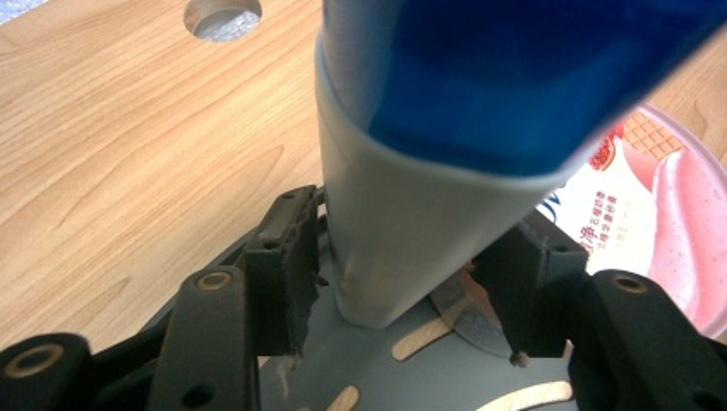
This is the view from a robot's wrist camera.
Prompt: So how far away from us is the point at [223, 45] in this picture? Tell me briefly.
Response: The depth is 23.2cm.

Prompt: Which is nearer to the camera, would you say: the spot @ [378, 377] or the point at [520, 237]? Tell me briefly.
Response: Closer: the point at [520, 237]

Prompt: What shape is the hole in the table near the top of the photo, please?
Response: The hole is round.

Prompt: For the pink tub @ [660, 232] and the point at [126, 262], whose distance to the camera is larger? Tell me briefly.
Response: The point at [126, 262] is the more distant one.

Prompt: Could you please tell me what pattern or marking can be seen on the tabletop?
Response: Wood grain.

Prompt: farther from camera: the point at [54, 197] than the point at [244, 36]? Reply YES or NO.
Response: NO

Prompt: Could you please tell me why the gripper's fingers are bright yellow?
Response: The gripper's fingers are actually black, not bright yellow.

